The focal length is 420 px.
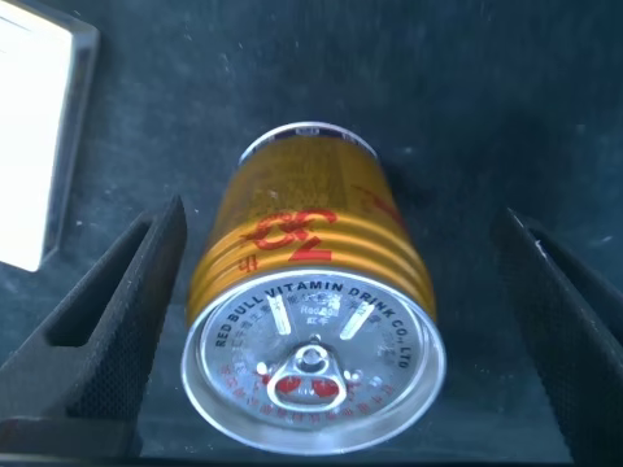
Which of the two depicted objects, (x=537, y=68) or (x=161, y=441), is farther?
(x=161, y=441)

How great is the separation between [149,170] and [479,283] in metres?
0.150

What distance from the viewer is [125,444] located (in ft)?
0.200

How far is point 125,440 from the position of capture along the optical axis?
2.42 inches

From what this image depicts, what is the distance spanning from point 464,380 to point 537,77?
0.507ft

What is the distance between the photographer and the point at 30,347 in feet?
0.249

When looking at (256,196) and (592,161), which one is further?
(592,161)

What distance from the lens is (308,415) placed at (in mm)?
108

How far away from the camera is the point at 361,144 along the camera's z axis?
155mm

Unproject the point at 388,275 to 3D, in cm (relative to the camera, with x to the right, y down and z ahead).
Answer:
(1.6, 0.9, 8.8)

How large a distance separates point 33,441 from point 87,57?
12.3 cm

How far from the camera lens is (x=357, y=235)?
0.092 meters

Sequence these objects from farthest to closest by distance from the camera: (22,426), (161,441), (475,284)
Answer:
1. (161,441)
2. (475,284)
3. (22,426)

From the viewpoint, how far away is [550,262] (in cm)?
9.8

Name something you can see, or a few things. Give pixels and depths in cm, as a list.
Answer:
- can (313, 299): 8.9 cm

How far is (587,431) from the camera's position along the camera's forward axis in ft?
0.268

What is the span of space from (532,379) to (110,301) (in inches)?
8.64

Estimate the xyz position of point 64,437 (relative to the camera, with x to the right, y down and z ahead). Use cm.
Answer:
(-3.7, 3.0, 6.1)
